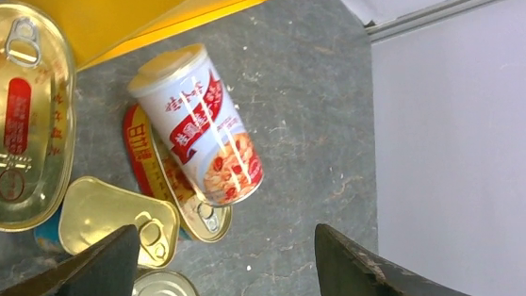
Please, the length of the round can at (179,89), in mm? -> roughly 130 mm
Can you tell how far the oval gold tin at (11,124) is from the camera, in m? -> roughly 0.230 m
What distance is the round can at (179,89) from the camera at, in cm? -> roughly 25.6 cm
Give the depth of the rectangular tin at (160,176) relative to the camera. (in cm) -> roughly 31.9 cm
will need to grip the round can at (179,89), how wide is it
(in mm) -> roughly 60 mm
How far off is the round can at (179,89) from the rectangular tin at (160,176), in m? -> roughly 0.090 m
